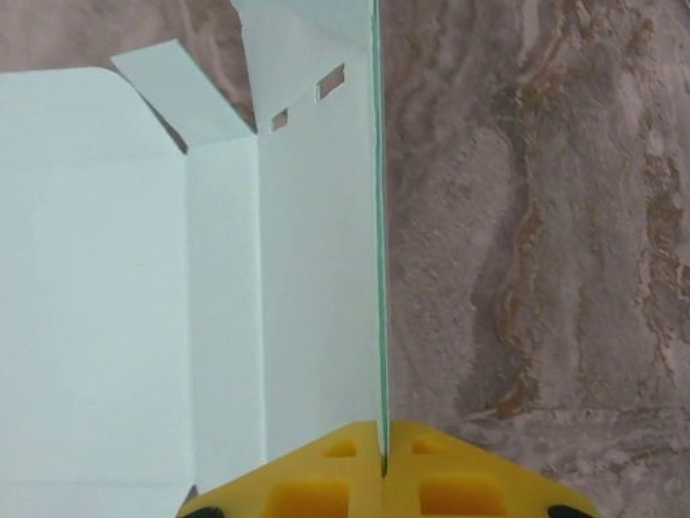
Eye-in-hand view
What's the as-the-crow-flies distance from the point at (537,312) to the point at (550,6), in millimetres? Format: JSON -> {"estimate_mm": 188}
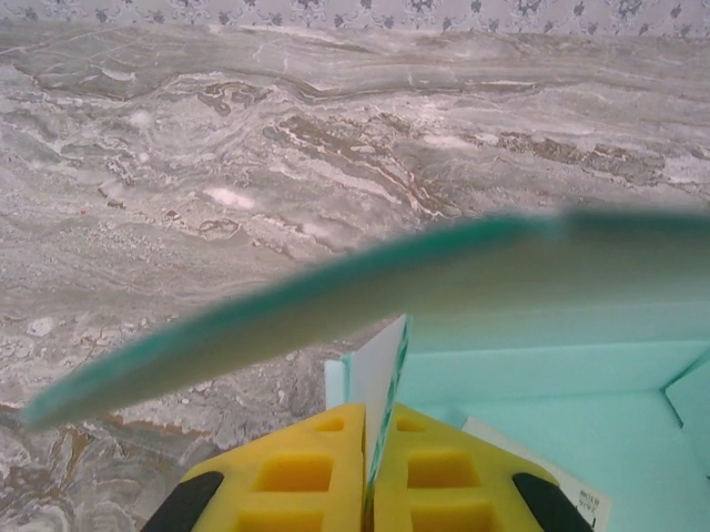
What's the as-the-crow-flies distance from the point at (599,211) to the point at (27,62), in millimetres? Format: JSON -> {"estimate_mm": 445}
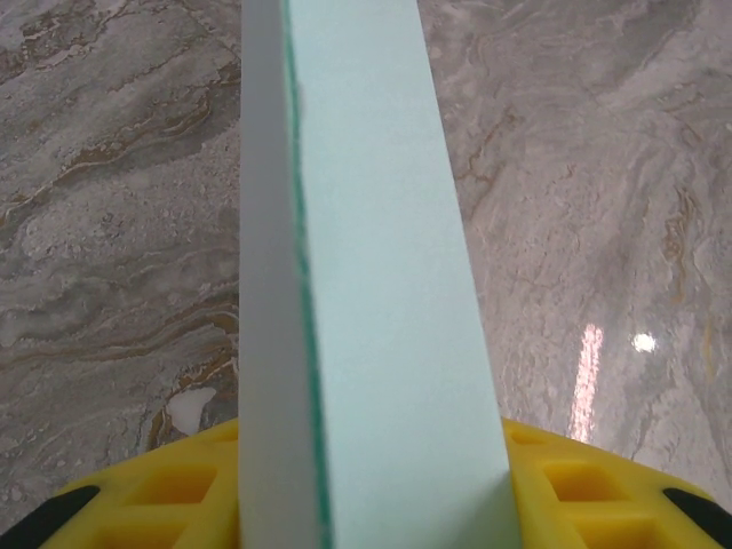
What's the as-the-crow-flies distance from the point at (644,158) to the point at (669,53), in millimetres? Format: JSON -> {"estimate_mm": 101}
